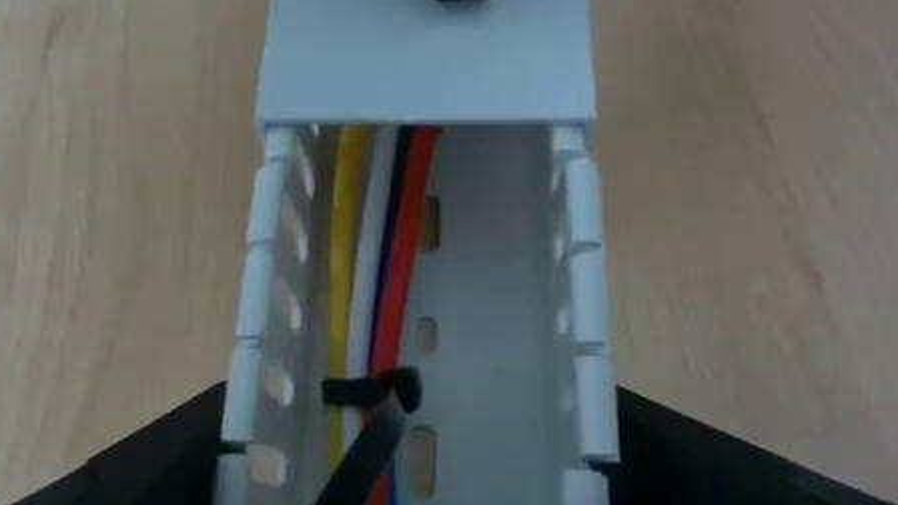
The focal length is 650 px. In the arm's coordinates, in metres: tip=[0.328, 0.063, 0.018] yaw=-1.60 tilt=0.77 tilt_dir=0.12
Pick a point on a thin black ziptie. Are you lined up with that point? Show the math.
Thin black ziptie: at (375, 395)
Spot straight below the gripper: (430, 427)
Gap right in the image ≈ -0.008 m
Gap up in the image ≈ 0.003 m
Image right, in the arm's axes = (cos(yaw), sin(yaw)) = (cos(-1.60), sin(-1.60)) = (-0.029, -1.000)
Image up, in the arm's axes = (-sin(yaw), cos(yaw)) = (1.000, -0.029)
Move = gap right · image right + gap up · image up = -0.008 · (-0.029, -1.000) + 0.003 · (1.000, -0.029) = (0.003, 0.008) m
New position = tip + move = (0.328, 0.063) + (0.003, 0.008) = (0.331, 0.071) m
Distance to move = √(0.003² + 0.008²) = 0.009 m
Lined up (within 0.02 m)? 0.009 < 0.02, so yes
